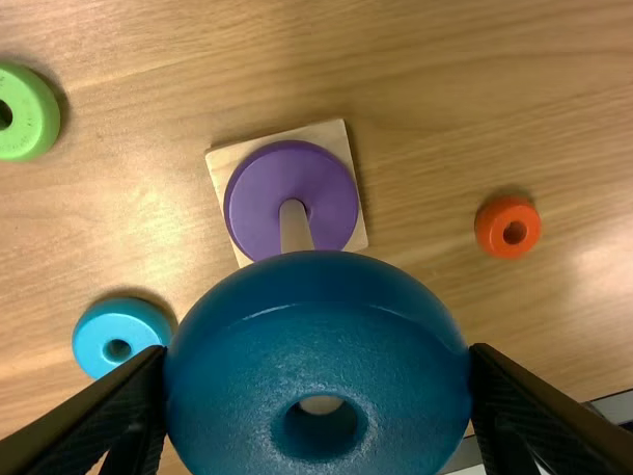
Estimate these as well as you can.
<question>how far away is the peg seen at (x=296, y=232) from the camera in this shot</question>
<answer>17.8 centimeters</answer>
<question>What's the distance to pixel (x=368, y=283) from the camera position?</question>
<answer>7.6 centimeters</answer>
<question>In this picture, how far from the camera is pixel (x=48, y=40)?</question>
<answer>21.9 centimeters</answer>
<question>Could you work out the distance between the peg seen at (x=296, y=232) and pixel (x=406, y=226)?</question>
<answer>12.8 centimeters</answer>
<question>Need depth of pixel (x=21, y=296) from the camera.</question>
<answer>26.5 centimeters</answer>
